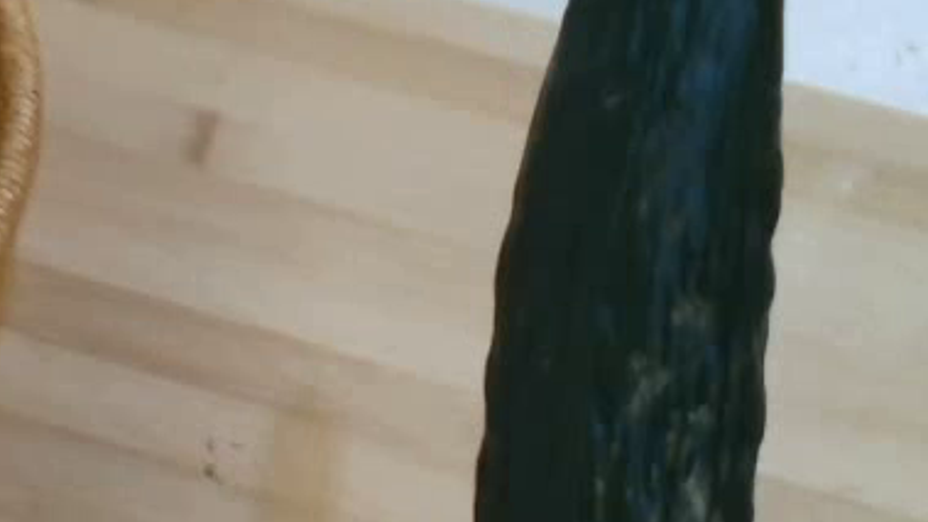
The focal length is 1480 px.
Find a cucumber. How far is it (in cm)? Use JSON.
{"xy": [637, 412], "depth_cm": 15.4}
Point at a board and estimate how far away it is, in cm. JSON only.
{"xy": [265, 464], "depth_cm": 42.6}
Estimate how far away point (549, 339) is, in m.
0.158
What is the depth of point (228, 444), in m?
0.428
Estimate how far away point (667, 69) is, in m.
0.151
